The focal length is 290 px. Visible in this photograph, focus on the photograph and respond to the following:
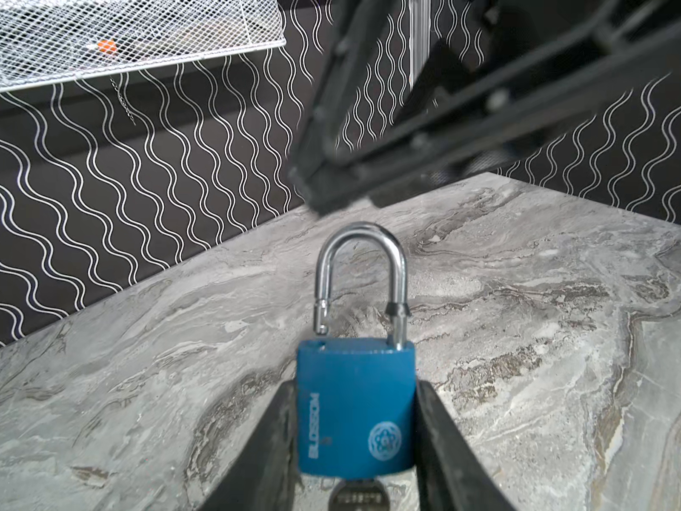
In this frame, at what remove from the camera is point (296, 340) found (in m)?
0.40

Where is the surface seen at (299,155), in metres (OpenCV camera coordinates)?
(-0.010, -0.023, 0.068)

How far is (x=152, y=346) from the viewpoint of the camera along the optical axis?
1.404 feet

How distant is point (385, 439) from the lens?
3.36 inches

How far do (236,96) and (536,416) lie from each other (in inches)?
25.56

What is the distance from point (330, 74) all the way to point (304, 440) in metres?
0.09

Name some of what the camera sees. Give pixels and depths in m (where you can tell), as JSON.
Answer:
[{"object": "blue padlock", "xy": [355, 411], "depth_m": 0.086}, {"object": "key", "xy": [355, 498]}, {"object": "silver shackle", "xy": [361, 270]}]

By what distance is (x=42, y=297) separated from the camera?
1.678ft

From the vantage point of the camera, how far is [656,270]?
1.231 ft

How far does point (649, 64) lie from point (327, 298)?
88 millimetres

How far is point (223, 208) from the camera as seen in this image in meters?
0.62

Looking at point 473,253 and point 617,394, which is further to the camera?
point 473,253

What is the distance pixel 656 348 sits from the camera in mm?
301

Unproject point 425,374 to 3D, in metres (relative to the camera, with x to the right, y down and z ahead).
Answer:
(0.099, 0.127, 0.330)

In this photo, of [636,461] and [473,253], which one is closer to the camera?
[636,461]

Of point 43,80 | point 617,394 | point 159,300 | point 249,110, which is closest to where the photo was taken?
point 617,394

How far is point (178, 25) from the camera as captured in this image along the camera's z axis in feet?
1.17

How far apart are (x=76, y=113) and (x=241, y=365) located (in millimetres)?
431
